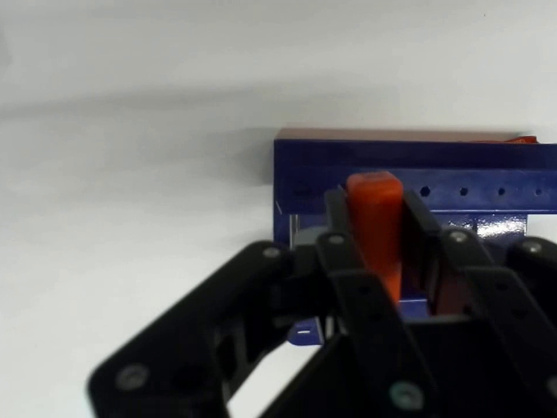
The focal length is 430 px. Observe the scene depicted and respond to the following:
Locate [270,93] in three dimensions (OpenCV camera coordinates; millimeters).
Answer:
(-5, -87, 325)

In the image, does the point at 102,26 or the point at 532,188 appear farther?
the point at 102,26

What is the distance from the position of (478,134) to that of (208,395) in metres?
0.321

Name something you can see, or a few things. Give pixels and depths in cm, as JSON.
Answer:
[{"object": "rail", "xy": [483, 194], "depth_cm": 24.0}, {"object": "orange T-handle hex key", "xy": [377, 226], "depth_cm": 15.3}]

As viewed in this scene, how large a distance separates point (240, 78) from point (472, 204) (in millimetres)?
189

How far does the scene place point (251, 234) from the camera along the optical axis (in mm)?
343

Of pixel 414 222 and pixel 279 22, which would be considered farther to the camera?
pixel 279 22

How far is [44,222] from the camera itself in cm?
34.2

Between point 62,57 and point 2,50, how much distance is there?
41mm

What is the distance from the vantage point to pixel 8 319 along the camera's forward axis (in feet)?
1.167

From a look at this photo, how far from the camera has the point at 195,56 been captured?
320 mm

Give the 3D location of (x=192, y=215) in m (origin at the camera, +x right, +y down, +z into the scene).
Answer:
(-0.066, 0.005, 0.340)

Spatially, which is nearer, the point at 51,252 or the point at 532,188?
the point at 532,188

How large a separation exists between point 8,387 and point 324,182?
1.055 feet

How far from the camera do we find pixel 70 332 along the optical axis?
0.356 m

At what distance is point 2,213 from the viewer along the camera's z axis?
341 millimetres

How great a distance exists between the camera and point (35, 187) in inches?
13.27

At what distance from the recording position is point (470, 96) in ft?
1.063
